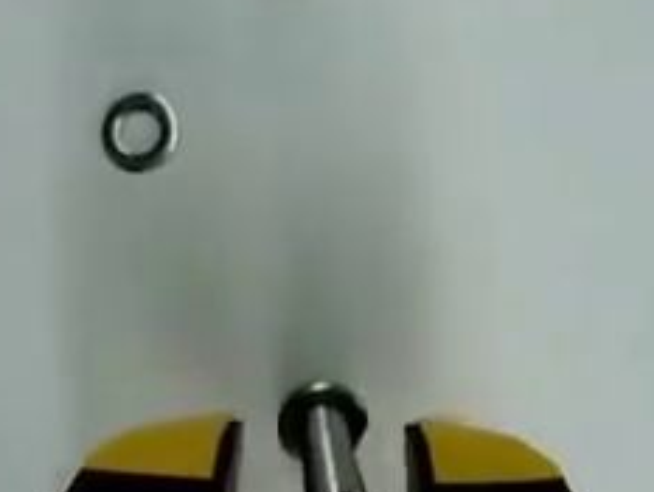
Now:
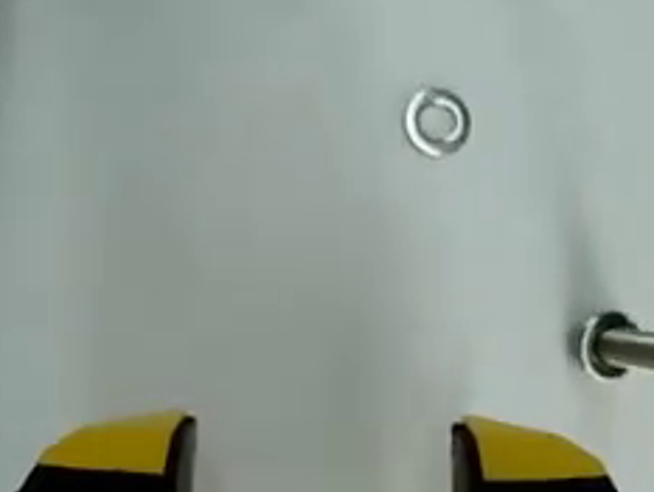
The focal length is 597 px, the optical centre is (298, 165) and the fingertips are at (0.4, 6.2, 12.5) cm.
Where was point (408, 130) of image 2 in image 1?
[103, 138]
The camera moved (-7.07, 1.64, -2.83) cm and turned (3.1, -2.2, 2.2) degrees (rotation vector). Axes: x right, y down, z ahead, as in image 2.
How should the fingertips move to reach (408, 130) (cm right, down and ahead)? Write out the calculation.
In image 1: (103, 138)
Lens distortion: small
Without the rotation = (103, 138) rotated by (-3.1, 2.2, -2.2) degrees = (128, 177)
Parallax in x = 128 − 408 = -280 px
Pixels from centre = 128 − 298 = -170 px
Depth = (focal length × move right − pixels from centre × move ahead) ÷ parallax = (597 × (-7.07) − (-170) × (-2.83)) ÷ (-280) = (-4220.79 − 481.1) ÷ (-280) = -4701.89 ÷ (-280) = 16.8 cm
Right of the camera = (x − centre x) × depth ÷ focal length = (408 − 298) × 16.8 ÷ 597 = 3.1 cm
Down from the camera = (y − centre y) × depth ÷ focal length = (130 − 165) × 16.8 ÷ 597 = -1.0 cm
Offset = (right, down, depth) − fingertips = (3.1, -1.0, 16.8) − (0.4, 6.2, 12.5) = (2.7, -7.2, 4.3) cm
Is that point where the fingertips would close? no
